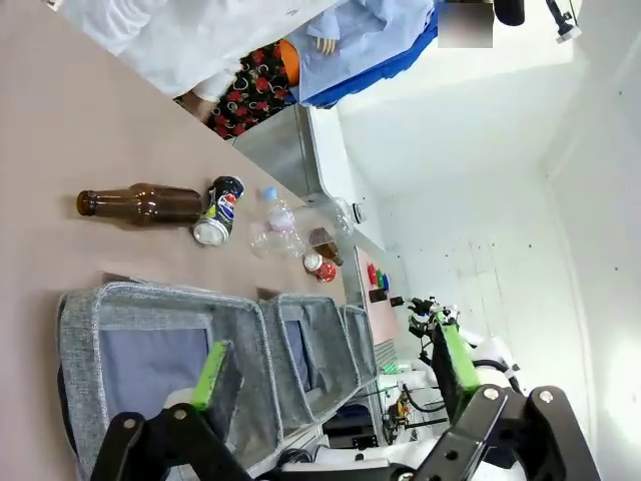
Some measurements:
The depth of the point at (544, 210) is 3.3 metres.
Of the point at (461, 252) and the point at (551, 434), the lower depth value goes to the point at (551, 434).
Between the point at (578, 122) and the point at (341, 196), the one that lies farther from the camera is the point at (578, 122).
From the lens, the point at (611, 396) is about 2.3 metres away.
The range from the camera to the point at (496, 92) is 2.4 metres.
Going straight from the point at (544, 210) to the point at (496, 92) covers 1.6 metres.
